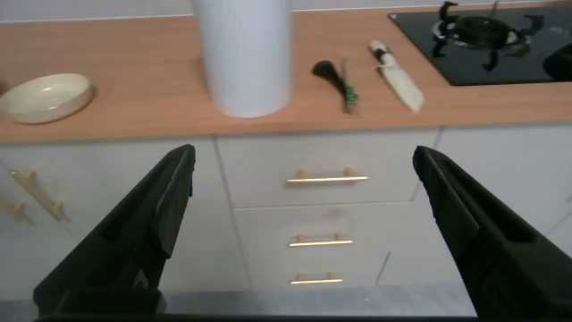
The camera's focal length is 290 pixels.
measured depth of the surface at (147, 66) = 560 mm
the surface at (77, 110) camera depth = 457 mm
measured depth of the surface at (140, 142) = 458 mm
